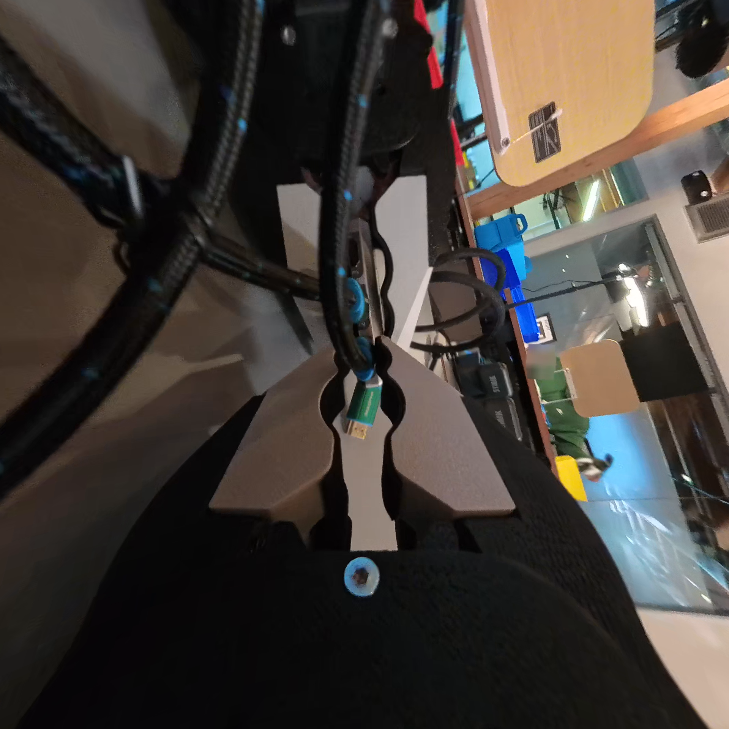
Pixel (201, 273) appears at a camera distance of 5.1 inches.
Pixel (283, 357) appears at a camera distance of 6.4 inches.
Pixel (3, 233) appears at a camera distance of 3.1 inches.
